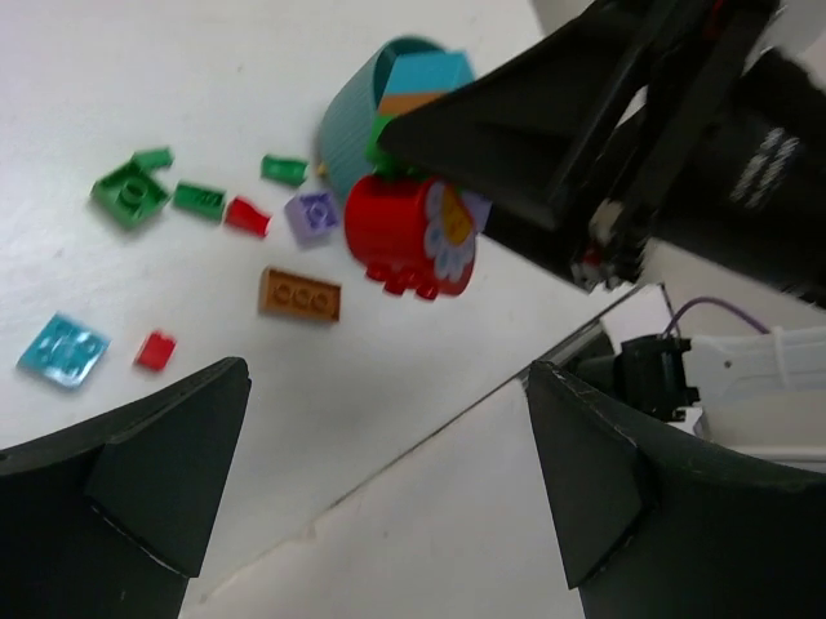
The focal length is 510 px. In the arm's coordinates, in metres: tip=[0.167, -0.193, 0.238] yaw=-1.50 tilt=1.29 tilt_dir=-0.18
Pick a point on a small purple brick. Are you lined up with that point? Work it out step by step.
Small purple brick: pixel (314, 218)
Where the gripper would land if it went straight down: (161, 426)
Gap right in the picture: about 0.084 m
Gap up in the picture: about 0.162 m
Picture right, in the arm's axes = (cos(yaw), sin(yaw)) = (cos(-1.50), sin(-1.50)) = (0.071, -0.997)
Picture up, in the arm's axes = (-sin(yaw), cos(yaw)) = (0.997, 0.071)
Move = gap right * picture right + gap up * picture up = 0.084 * (0.071, -0.997) + 0.162 * (0.997, 0.071) = (0.167, -0.072) m
Goal = tip + move = (0.167, -0.193) + (0.167, -0.072) = (0.334, -0.265) m
Length of the move = sqrt(0.167^2 + (-0.072)^2) = 0.182 m
Lined up (within 0.02 m)? 0.182 >= 0.02, so no
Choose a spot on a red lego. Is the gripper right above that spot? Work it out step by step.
Red lego: pixel (159, 347)
Where the gripper would land if it went straight down: (161, 426)
Gap right in the picture: about -0.011 m
Gap up in the picture: about 0.046 m
Picture right, in the arm's axes = (cos(yaw), sin(yaw)) = (cos(-1.50), sin(-1.50)) = (0.071, -0.997)
Picture up, in the arm's axes = (-sin(yaw), cos(yaw)) = (0.997, 0.071)
Move = gap right * picture right + gap up * picture up = -0.011 * (0.071, -0.997) + 0.046 * (0.997, 0.071) = (0.045, 0.014) m
Goal = tip + move = (0.167, -0.193) + (0.045, 0.014) = (0.212, -0.179) m
Length of the move = sqrt(0.045^2 + 0.014^2) = 0.047 m
Lined up (within 0.02 m)? 0.047 >= 0.02, so no
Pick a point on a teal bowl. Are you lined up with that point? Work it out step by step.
Teal bowl: pixel (351, 112)
Where the gripper would land if it went straight down: (161, 426)
Gap right in the picture: about 0.079 m
Gap up in the picture: about 0.226 m
Picture right, in the arm's axes = (cos(yaw), sin(yaw)) = (cos(-1.50), sin(-1.50)) = (0.071, -0.997)
Picture up, in the arm's axes = (-sin(yaw), cos(yaw)) = (0.997, 0.071)
Move = gap right * picture right + gap up * picture up = 0.079 * (0.071, -0.997) + 0.226 * (0.997, 0.071) = (0.231, -0.063) m
Goal = tip + move = (0.167, -0.193) + (0.231, -0.063) = (0.398, -0.256) m
Length of the move = sqrt(0.231^2 + (-0.063)^2) = 0.239 m
Lined up (within 0.02 m)? 0.239 >= 0.02, so no
